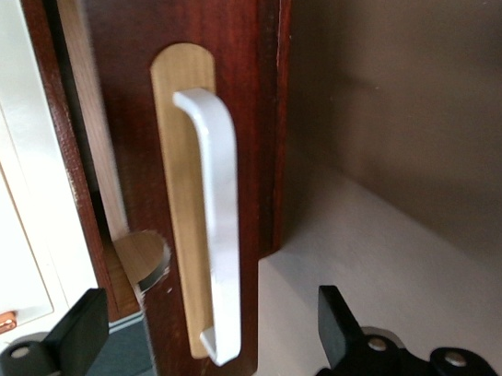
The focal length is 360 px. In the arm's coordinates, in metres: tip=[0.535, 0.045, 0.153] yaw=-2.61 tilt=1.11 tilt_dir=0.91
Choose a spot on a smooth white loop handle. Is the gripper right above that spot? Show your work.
Smooth white loop handle: at (208, 113)
Spot straight below the gripper: (439, 180)
Offset right in the image ≈ -0.023 m
Offset up in the image ≈ 0.068 m
Image right, in the arm's axes = (cos(yaw), sin(yaw)) = (cos(-2.61), sin(-2.61)) = (-0.862, -0.507)
Image up, in the arm's axes = (-sin(yaw), cos(yaw)) = (0.507, -0.862)
Move = offset right × image right + offset up × image up = -0.023 × (-0.862, -0.507) + 0.068 × (0.507, -0.862) = (0.054, -0.047) m
Target = tip + move = (0.535, 0.045) + (0.054, -0.047) = (0.589, -0.002) m
Distance to move = √(0.054² + (-0.047)²) = 0.072 m
Lined up (within 0.02 m)? 0.072 ≥ 0.02, so no
